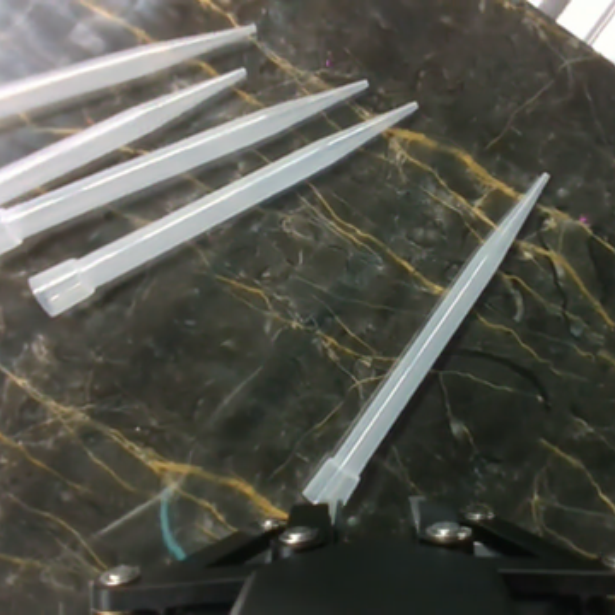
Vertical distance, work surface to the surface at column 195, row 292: 0mm
